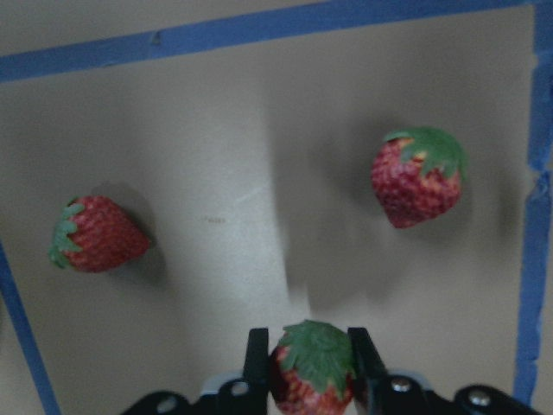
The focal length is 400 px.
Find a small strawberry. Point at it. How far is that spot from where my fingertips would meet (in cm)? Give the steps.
Where the fingertips would meet: pixel (308, 353), depth: about 16.0 cm
Small strawberry: pixel (312, 358), depth: about 13.2 cm
Ahead = object depth - fingertip depth = 13.2 - 16.0 = -2.8 cm
Right of the fingertips: about -0.1 cm
Down from the fingertips: about -0.9 cm
Distance = sqrt(ahead^2 + right^2 + down^2) = sqrt((-2.8)^2 + (-0.1)^2 + (-0.9)^2) = 2.9 cm
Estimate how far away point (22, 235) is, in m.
0.18
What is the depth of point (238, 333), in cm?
18.2
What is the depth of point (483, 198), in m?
0.15
